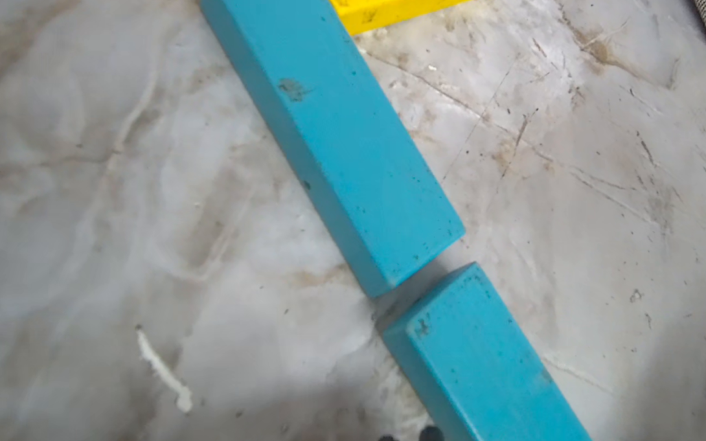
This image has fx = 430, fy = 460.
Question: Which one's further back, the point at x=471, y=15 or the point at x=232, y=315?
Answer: It's the point at x=471, y=15.

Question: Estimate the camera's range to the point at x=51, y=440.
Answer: It's roughly 84mm from the lens.

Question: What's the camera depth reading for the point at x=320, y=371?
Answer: Looks like 105mm.

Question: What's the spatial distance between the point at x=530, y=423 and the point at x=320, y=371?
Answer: Approximately 53mm.

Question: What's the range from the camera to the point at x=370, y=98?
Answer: 115mm from the camera.

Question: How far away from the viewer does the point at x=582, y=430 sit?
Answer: That's 109mm.

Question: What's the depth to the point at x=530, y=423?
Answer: Looks like 104mm.

